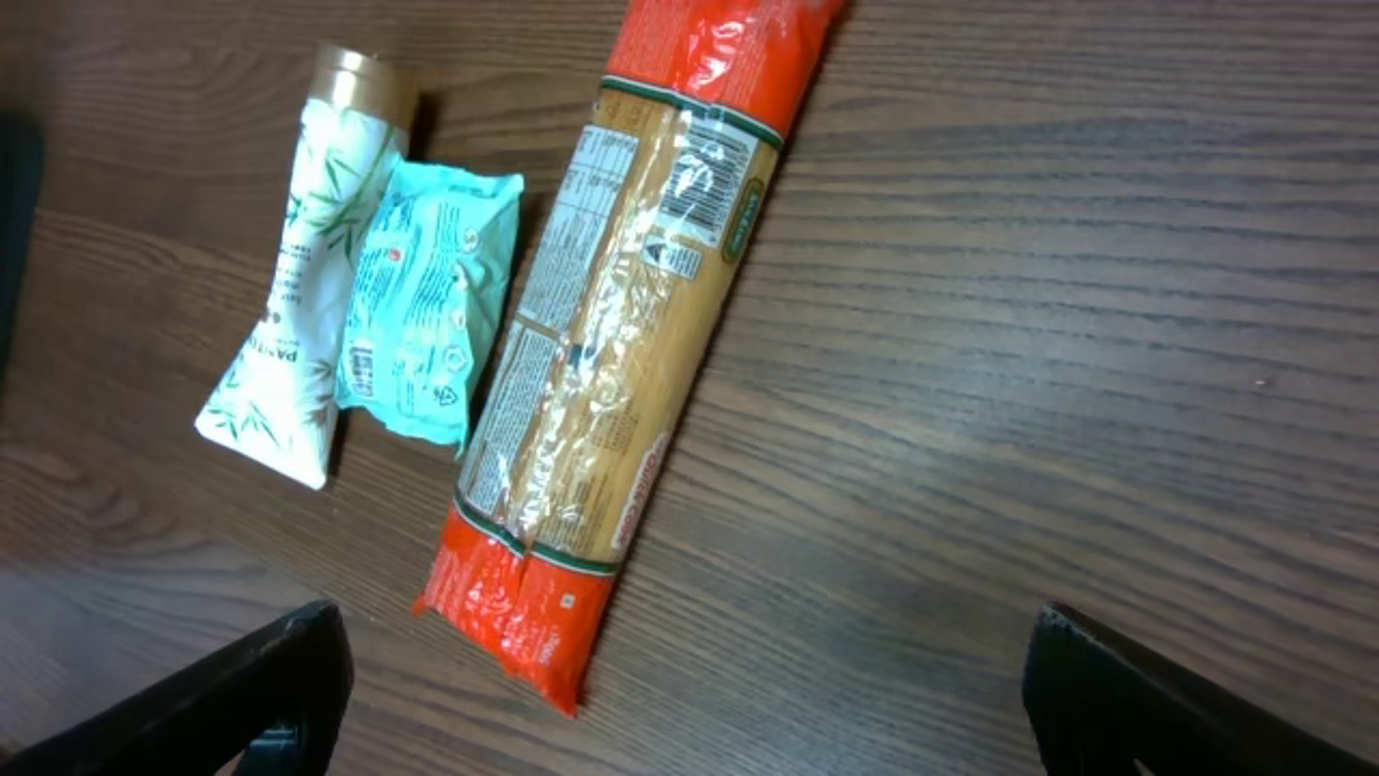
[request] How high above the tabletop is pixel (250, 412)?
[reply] 3.1 cm
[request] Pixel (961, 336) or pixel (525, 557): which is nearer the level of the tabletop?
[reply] Pixel (961, 336)
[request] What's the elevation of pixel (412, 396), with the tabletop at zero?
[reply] 2.2 cm
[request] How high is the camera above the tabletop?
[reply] 26.9 cm
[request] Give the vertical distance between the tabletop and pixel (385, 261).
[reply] 2.8 cm
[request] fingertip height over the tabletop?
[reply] 18.0 cm
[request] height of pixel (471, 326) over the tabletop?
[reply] 2.1 cm
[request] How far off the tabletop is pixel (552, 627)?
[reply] 2.9 cm
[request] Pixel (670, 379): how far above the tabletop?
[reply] 2.1 cm
